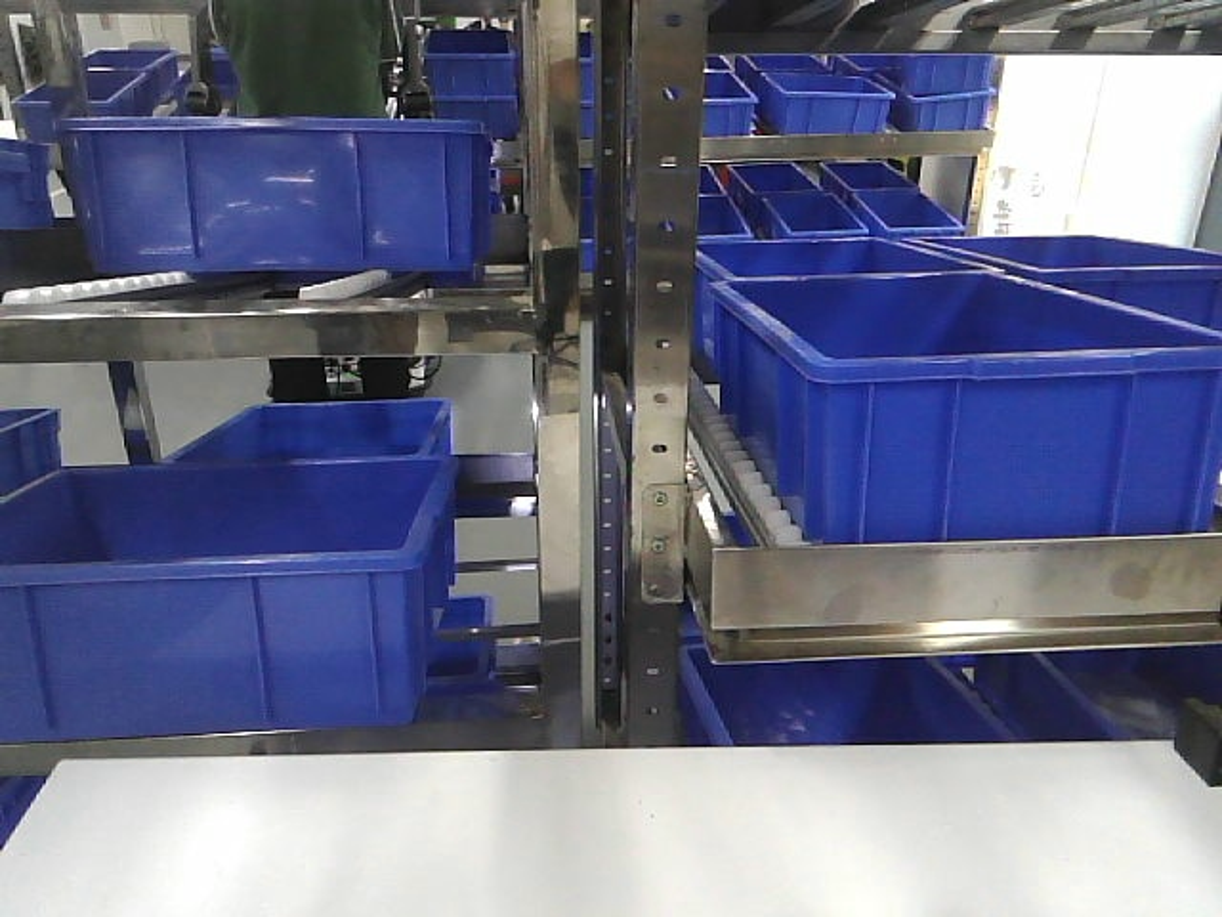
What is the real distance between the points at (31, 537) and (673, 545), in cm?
71.2
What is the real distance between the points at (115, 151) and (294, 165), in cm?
20.0
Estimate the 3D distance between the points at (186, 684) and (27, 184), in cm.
83.6
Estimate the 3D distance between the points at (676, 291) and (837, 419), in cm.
16.8
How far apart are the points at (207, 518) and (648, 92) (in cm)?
78.4
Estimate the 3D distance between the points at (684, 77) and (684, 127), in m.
0.035
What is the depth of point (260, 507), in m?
1.140
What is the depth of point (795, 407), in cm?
83.3
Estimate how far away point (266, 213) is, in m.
1.106
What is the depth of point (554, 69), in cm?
67.3
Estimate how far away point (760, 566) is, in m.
0.734
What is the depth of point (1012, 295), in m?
1.077
